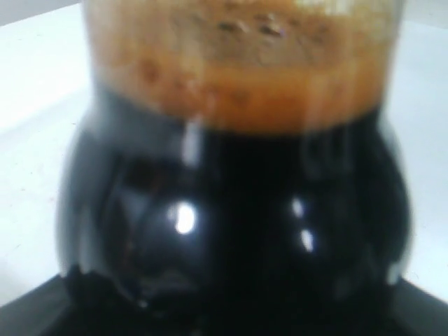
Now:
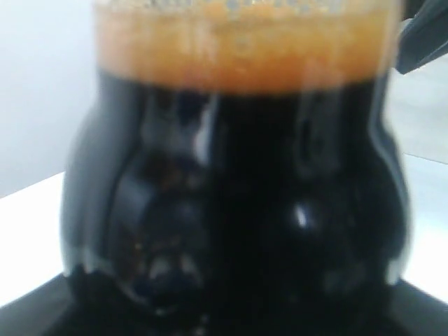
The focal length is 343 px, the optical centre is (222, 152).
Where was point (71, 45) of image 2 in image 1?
out of view
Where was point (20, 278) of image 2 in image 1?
out of view
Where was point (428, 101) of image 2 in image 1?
out of view
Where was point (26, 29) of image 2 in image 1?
out of view
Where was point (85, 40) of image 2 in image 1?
out of view
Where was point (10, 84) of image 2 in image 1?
out of view
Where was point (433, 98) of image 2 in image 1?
out of view
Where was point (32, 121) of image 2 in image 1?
out of view
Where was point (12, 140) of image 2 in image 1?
out of view
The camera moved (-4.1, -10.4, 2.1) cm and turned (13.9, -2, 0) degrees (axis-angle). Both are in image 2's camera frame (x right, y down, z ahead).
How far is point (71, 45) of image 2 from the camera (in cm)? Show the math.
In image 1: out of view, so can't triangulate
Estimated depth: about 83.6 cm
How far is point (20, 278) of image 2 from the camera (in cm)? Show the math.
In image 1: out of view, so can't triangulate
Estimated depth: about 37.7 cm
